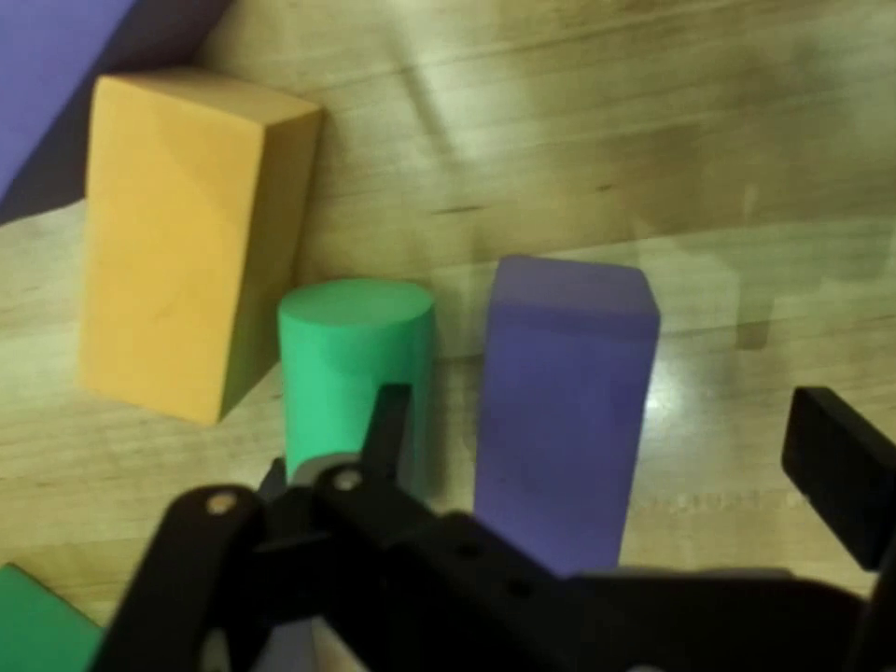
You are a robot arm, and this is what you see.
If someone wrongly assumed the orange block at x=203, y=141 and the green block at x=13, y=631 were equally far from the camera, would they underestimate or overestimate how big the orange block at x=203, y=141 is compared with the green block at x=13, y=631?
Overestimate

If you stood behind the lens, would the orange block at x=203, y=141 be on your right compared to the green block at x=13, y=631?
Yes

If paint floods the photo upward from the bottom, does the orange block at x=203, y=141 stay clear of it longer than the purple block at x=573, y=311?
Yes

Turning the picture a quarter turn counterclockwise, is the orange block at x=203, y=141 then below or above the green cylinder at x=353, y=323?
Below

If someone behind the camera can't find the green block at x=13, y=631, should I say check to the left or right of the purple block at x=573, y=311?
Left

